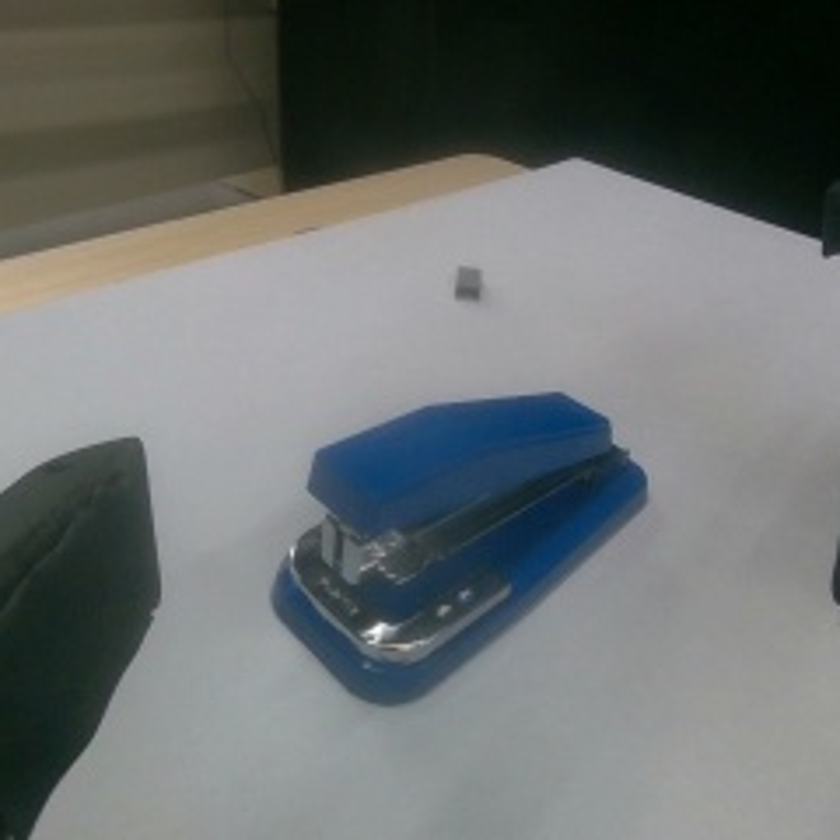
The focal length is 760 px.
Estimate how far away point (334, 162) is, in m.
1.485
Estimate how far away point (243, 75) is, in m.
1.644
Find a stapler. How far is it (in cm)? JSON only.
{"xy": [474, 495], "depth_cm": 20.8}
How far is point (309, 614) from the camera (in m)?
0.209
